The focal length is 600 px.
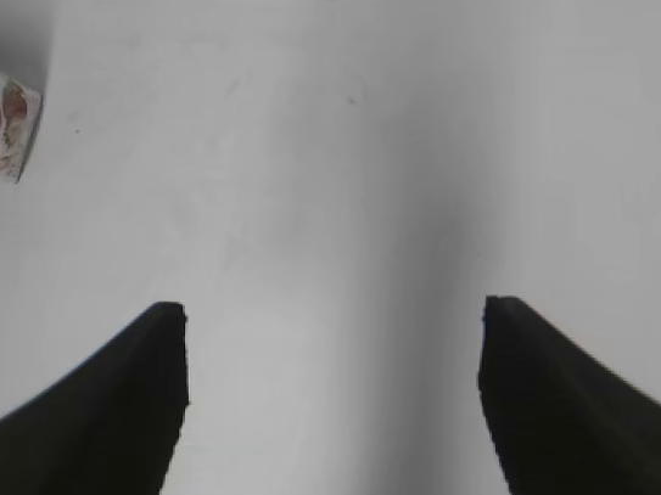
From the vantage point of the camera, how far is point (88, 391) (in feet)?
0.284

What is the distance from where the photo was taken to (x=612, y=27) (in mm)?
344

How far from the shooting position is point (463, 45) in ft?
1.127

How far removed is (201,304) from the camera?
1.128ft

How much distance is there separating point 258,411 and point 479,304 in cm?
14.0

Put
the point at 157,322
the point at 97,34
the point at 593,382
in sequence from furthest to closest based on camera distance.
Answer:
the point at 97,34
the point at 157,322
the point at 593,382

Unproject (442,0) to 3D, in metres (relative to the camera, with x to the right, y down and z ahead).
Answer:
(0.066, -0.145, 0.343)

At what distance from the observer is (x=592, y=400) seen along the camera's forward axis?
8.2cm

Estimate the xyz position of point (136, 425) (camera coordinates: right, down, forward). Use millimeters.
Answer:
(-30, 28, 96)

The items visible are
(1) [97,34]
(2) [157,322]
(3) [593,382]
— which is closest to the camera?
(3) [593,382]

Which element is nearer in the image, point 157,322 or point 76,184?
point 157,322

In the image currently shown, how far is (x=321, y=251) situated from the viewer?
34.4cm

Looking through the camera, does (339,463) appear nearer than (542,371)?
No

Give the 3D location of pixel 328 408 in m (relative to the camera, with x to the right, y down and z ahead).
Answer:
(-0.001, 0.091, 0.346)

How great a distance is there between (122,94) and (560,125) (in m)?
0.254

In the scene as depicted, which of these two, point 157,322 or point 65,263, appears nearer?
point 157,322

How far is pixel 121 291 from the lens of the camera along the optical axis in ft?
1.126

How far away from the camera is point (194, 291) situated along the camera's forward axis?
34.4 cm

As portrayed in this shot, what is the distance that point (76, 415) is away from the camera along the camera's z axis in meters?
0.081

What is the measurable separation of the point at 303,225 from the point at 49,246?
0.470ft

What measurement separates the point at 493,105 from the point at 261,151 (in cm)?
13.8

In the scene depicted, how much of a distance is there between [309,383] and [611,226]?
0.197 metres

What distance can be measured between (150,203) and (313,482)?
0.601ft
